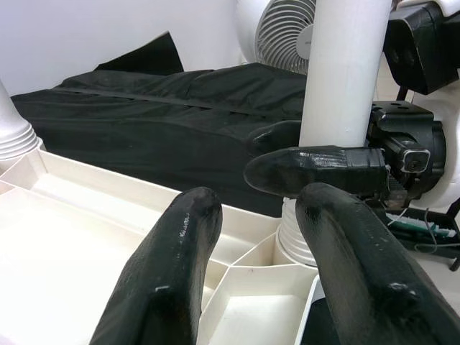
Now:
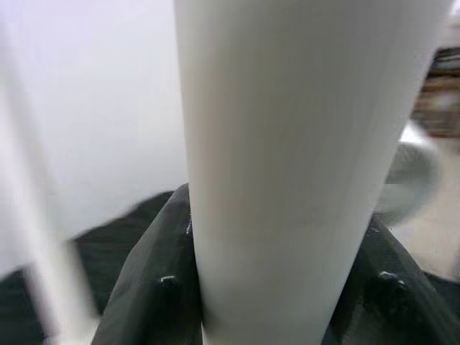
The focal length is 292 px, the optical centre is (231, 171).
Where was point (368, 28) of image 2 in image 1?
out of view
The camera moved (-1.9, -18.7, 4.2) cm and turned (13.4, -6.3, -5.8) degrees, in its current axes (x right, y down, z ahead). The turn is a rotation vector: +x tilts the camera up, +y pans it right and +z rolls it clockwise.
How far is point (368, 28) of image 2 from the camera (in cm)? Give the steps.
Match in image 1: out of view, so can't triangulate
Estimated depth ≈ 4.5 cm
